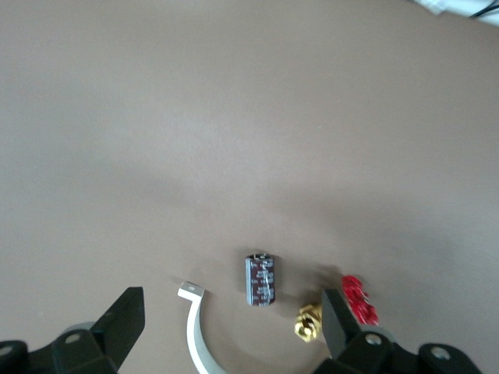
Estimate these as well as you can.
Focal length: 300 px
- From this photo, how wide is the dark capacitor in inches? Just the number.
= 1.1
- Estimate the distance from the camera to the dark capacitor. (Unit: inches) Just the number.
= 11.8
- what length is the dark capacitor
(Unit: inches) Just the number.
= 2.0
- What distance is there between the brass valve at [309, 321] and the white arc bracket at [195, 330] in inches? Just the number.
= 4.8
